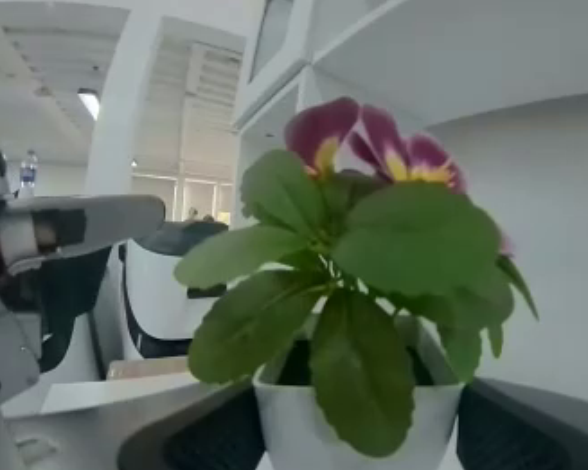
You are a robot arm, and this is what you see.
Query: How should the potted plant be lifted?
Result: Gently by the pot, kept upright
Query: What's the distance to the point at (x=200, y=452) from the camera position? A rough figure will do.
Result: 57 mm
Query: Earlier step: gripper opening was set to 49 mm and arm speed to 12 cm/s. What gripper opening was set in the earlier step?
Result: The gripper opening was set to 49 mm.
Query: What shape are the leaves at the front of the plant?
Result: They are oval with rounded tips.
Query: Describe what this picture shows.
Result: A gripper's dark fingers are on either side of a white pot holding a leafy plant with purple and yellow flowers, in a bright room with white shelving.
